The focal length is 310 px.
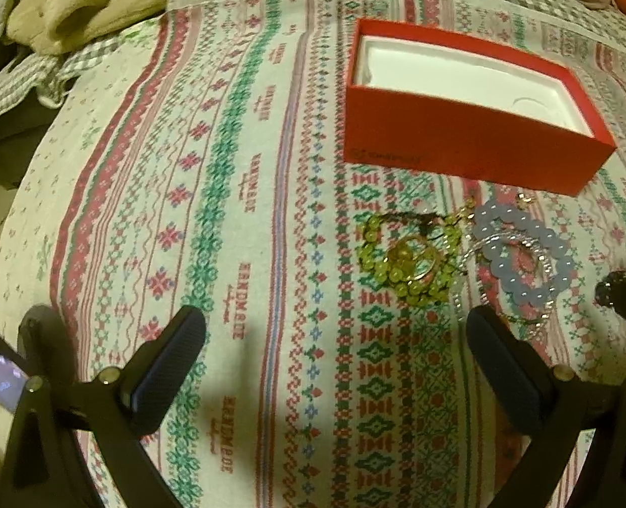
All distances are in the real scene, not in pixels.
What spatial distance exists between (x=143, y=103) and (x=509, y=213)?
32.9 centimetres

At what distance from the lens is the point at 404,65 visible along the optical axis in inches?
6.66

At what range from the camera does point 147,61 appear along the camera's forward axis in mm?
281

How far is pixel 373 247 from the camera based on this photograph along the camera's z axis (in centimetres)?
15.8

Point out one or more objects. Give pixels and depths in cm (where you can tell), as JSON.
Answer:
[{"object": "green bead bracelet", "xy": [410, 257]}, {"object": "pale blue bead bracelet", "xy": [528, 257]}, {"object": "open red box", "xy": [472, 146], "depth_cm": 14.8}]

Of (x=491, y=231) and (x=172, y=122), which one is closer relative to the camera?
(x=491, y=231)

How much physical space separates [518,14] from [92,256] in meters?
0.515

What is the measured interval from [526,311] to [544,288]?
2.1 centimetres

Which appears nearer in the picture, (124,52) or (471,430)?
(471,430)

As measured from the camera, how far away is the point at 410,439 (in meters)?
0.116

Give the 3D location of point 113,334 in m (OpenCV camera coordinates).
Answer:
(-0.121, 0.052, 0.156)

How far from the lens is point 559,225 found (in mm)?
155

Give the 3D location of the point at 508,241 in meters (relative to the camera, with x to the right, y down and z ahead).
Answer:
(0.114, -0.005, 0.155)

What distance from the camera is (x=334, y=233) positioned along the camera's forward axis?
162 millimetres

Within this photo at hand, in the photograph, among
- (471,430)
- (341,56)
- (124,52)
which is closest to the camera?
(471,430)

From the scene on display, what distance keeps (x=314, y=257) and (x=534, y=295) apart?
0.127m

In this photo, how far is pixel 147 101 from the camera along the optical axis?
9.72 inches

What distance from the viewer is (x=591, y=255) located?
144 millimetres
